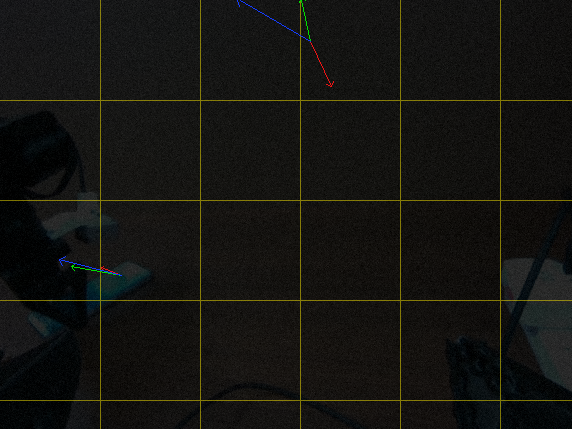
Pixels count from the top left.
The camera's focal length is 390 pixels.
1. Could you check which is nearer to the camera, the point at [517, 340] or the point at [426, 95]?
the point at [517, 340]
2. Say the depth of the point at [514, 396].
approx. 75 mm
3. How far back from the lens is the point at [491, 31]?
approx. 497 mm
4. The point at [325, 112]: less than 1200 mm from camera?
yes
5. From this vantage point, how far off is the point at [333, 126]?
approx. 584 mm
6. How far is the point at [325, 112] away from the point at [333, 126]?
approx. 24 mm
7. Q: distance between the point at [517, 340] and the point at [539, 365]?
approx. 28 mm
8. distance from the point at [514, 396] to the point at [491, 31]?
approx. 544 mm
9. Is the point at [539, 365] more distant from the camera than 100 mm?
yes
